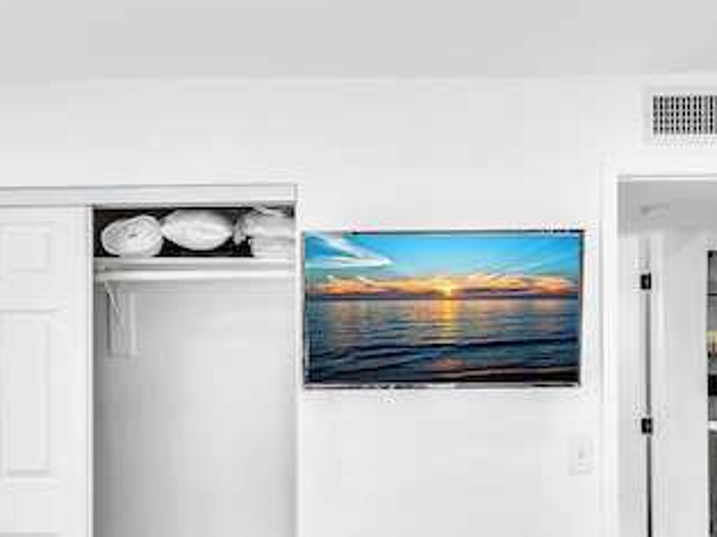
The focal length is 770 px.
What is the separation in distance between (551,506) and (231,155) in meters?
1.68

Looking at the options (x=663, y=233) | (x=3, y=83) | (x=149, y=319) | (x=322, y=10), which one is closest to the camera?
(x=322, y=10)

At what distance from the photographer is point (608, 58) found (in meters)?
2.76

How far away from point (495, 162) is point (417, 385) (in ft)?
2.74

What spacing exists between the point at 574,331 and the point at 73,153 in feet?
6.13

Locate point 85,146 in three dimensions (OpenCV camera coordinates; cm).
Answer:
(-98, -43, 272)

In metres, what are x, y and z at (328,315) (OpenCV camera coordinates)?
(-0.11, 0.16, 2.67)

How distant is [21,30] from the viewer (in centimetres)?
230

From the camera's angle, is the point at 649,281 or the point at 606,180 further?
the point at 649,281

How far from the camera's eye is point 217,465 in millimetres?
3335

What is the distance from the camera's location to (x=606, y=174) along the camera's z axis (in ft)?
9.48

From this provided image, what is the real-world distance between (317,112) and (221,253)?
71 centimetres

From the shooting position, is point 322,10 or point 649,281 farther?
point 649,281

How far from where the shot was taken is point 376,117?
111 inches

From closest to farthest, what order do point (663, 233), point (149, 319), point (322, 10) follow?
point (322, 10) < point (149, 319) < point (663, 233)

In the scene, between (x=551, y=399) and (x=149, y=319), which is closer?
(x=551, y=399)

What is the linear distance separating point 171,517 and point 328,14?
7.25 feet

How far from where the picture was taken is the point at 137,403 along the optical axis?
131 inches

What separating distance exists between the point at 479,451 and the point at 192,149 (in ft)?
4.86

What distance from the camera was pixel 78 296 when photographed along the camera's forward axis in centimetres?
269

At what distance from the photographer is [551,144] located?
2888mm

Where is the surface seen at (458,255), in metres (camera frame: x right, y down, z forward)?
(0.33, -0.04, 2.70)

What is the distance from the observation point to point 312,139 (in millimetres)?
2800
